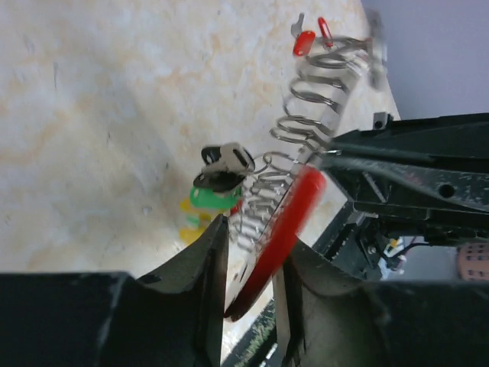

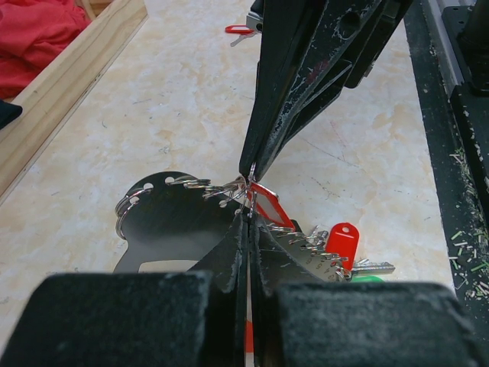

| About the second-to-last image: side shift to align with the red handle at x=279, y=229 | right 0.009 meters |
